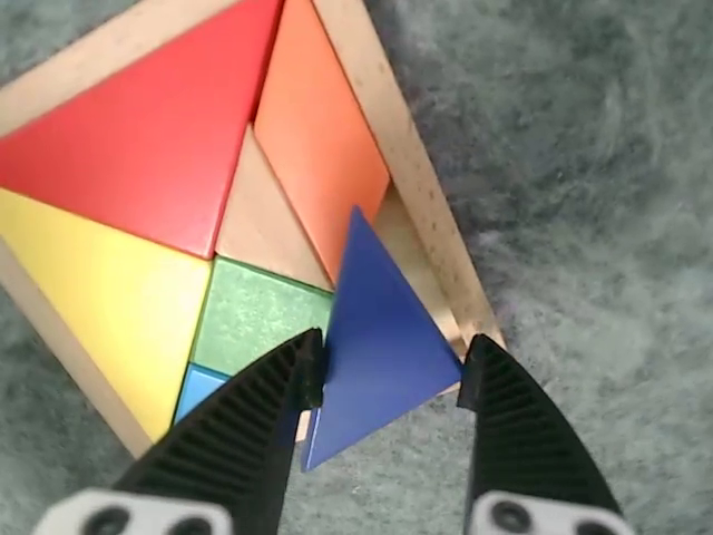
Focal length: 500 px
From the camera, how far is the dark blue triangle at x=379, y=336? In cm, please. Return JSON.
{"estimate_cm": 12}
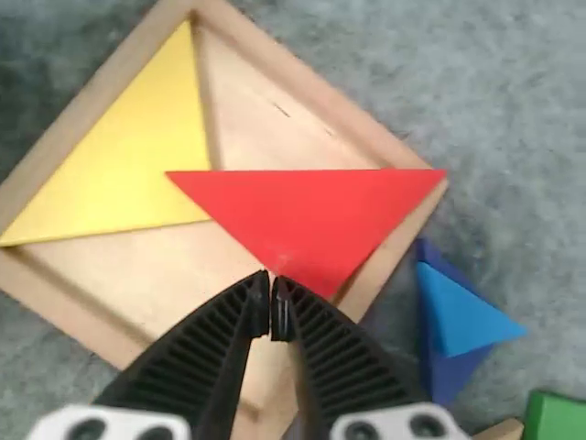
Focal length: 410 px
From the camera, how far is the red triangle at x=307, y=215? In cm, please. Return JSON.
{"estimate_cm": 15}
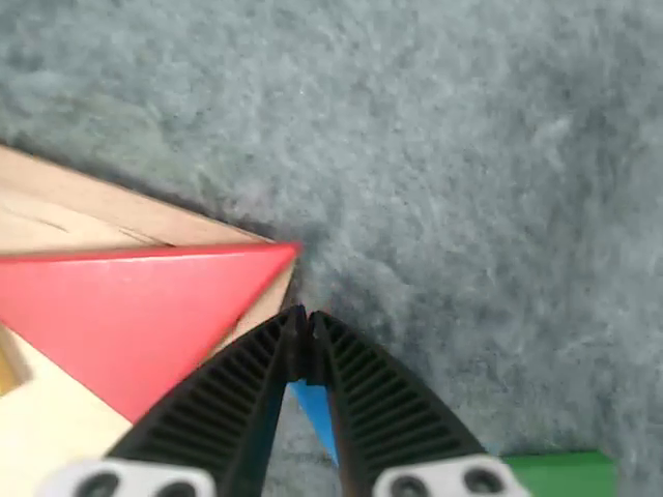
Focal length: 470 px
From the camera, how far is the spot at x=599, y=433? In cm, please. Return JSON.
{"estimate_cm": 15}
